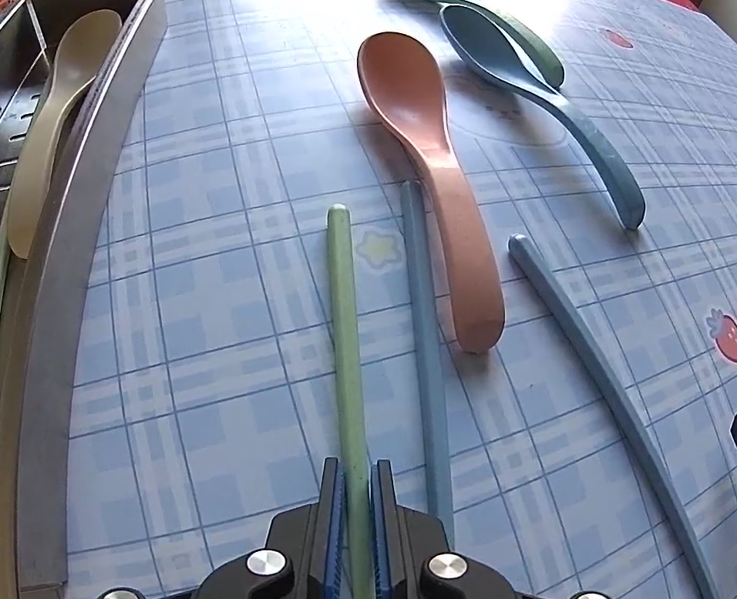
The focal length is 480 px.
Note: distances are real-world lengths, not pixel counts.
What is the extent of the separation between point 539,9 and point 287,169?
255 mm

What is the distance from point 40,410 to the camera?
96 millimetres

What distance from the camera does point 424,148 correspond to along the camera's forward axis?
0.17 m

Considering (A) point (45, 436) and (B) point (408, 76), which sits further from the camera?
(B) point (408, 76)

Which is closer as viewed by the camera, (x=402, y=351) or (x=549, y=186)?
(x=402, y=351)

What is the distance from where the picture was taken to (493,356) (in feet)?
0.49

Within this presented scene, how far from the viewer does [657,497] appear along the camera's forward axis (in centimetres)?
13.4

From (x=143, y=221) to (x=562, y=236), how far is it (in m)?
0.16

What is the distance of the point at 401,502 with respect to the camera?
0.13m

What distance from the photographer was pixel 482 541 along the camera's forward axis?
0.12m

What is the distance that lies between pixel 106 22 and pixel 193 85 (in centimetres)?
6.9

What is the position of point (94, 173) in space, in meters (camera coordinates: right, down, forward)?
(-0.092, -0.045, 0.139)

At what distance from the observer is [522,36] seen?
225 mm

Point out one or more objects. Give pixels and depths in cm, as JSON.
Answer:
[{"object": "metal tray", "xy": [65, 269], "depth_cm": 11.8}, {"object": "pale green chopstick", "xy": [343, 317], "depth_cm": 14.8}, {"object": "beige spoon", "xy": [57, 108], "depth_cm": 15.7}, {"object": "blue spoon", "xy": [520, 68], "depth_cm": 21.7}, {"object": "pink spoon", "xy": [420, 131], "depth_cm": 17.7}, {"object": "blue chopstick", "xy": [424, 331], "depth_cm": 14.8}]

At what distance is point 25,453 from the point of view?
0.274 ft

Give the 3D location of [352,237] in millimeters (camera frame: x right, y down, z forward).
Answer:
(-5, -22, 165)

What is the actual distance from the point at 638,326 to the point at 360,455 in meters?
0.12
